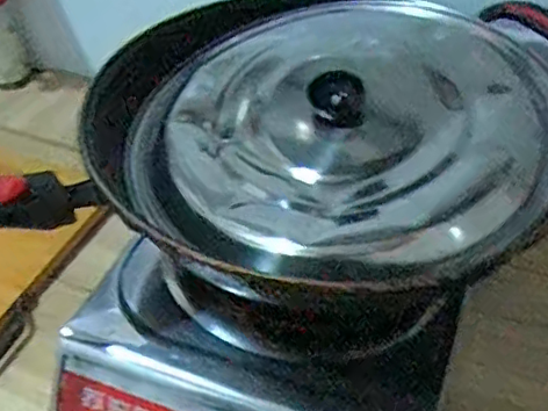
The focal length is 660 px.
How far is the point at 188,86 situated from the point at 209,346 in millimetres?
212

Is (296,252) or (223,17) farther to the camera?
(223,17)

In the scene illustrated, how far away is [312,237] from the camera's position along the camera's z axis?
0.438 meters

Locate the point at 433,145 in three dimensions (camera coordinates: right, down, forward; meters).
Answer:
(0.113, -0.042, 0.471)

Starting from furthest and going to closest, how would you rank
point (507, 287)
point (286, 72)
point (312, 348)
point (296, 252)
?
point (507, 287) > point (286, 72) > point (312, 348) > point (296, 252)

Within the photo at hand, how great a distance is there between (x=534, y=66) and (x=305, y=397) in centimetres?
31.3

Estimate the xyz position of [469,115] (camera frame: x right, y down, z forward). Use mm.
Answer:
(144, -66, 490)

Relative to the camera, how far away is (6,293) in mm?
630

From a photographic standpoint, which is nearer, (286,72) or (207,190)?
(207,190)

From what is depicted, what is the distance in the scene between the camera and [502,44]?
1.753ft

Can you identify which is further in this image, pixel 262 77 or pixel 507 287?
pixel 507 287

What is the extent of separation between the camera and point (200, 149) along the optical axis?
1.624 feet

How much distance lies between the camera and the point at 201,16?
0.575 metres

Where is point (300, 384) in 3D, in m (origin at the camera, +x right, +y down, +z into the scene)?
(0.019, 0.131, 0.480)

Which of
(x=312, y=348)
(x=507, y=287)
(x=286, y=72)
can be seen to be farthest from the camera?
(x=507, y=287)

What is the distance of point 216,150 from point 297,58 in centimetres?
10.3

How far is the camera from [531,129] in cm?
48.1

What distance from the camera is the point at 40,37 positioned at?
87.5cm

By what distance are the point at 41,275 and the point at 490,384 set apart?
1.406 feet

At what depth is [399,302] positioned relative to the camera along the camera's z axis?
481 mm

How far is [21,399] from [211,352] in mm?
206

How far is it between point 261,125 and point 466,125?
151mm

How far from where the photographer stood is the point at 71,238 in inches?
26.70
